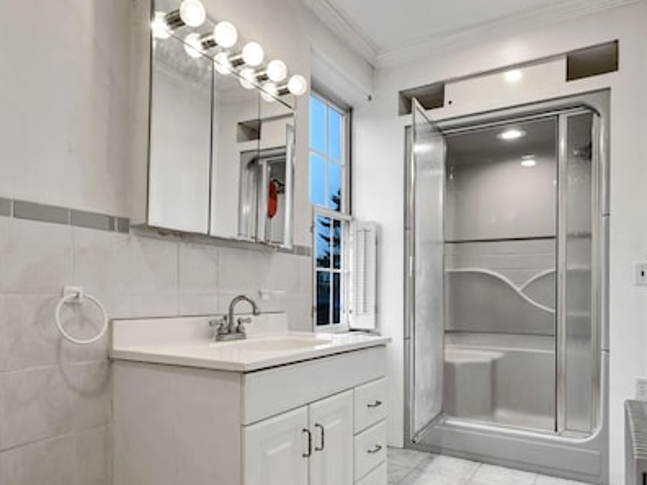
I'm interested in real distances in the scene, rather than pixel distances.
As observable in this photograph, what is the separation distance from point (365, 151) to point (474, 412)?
202 cm

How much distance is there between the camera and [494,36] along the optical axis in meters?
3.03

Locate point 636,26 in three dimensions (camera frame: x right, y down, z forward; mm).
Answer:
(1623, -1104, 2699)

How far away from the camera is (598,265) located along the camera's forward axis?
269cm

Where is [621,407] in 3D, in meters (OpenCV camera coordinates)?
(1.58, 0.89, 2.51)

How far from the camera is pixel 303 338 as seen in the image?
6.85 ft

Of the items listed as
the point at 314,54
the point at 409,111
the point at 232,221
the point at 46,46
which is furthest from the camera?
the point at 409,111

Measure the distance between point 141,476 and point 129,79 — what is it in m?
1.30

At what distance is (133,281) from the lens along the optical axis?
5.09 ft

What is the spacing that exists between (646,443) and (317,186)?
2.13 m

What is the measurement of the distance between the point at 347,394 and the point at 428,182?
1.74 meters

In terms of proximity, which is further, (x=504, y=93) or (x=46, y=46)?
(x=504, y=93)

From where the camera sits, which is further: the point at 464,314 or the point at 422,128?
the point at 464,314

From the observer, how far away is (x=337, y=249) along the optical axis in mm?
3169

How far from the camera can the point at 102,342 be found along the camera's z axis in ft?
4.69

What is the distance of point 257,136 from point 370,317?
149 centimetres

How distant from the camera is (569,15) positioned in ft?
9.36

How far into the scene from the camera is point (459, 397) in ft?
11.1

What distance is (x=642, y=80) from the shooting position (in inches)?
104

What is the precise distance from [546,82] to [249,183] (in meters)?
1.91

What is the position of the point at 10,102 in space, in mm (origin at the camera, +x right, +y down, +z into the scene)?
(-852, -375, 1281)

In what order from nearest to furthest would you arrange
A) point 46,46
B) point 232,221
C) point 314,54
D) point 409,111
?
point 46,46 → point 232,221 → point 314,54 → point 409,111

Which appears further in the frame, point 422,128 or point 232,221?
point 422,128
